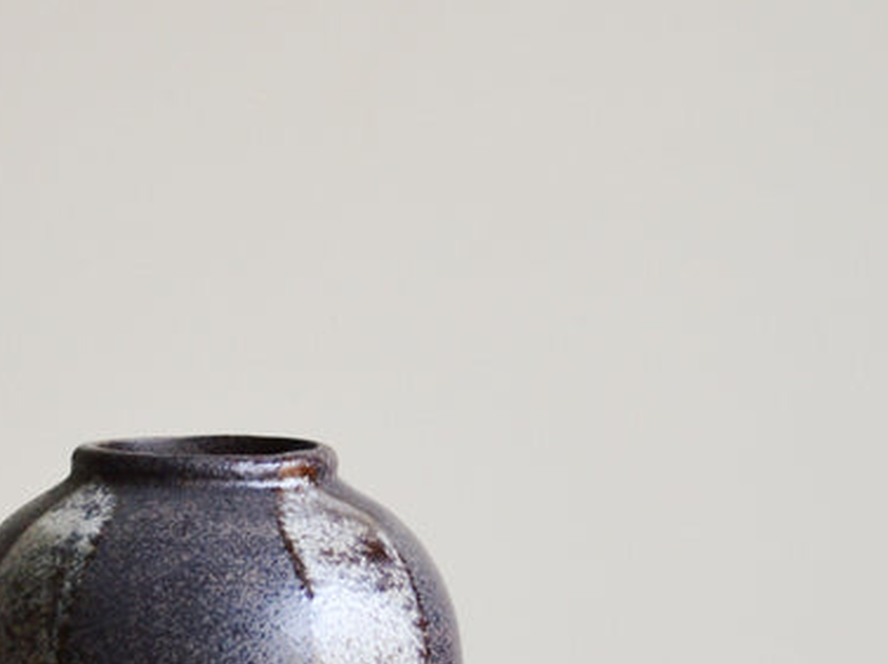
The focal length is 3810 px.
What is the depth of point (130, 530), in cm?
93.3
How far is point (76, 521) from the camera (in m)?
0.942
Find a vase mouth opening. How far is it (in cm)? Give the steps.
Position in the image: (208, 457)
Opposite edges: (74, 457), (338, 462)
Apparent size = sqrt((338 - 74)^2 + (462 - 457)^2) = 264 px
Actual size: about 6.6 cm
Distance = focal length * actual size / apparent size = 3810 * 6.6 / 264 = 95.2 cm
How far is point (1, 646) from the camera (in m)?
0.936
